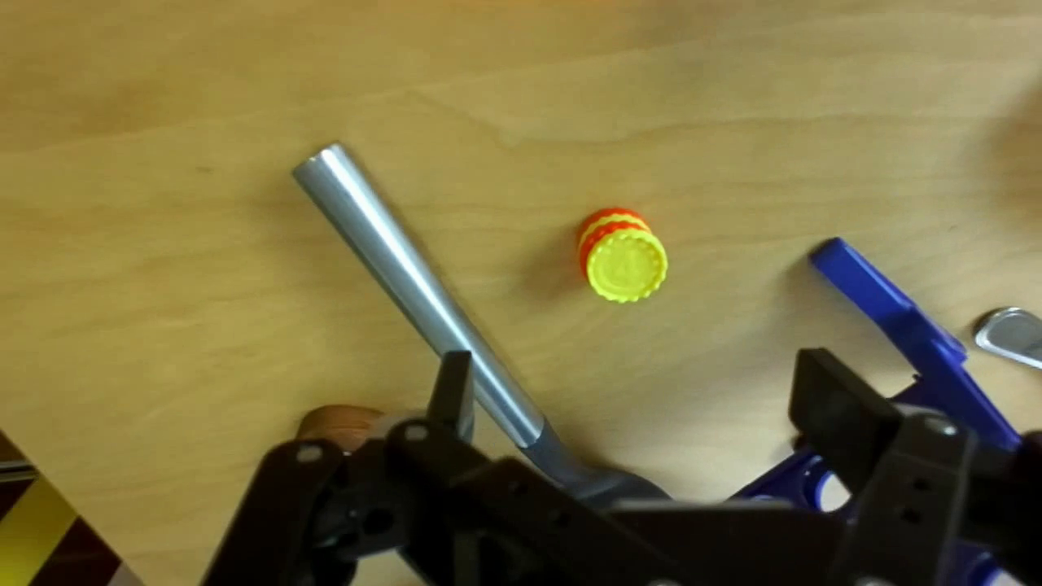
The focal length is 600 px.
Edge to edge, the yellow disc seen at 628,263 spans three centimetres.
Seen from the camera, the yellow disc seen at 628,263 lies at a depth of twenty-three centimetres.
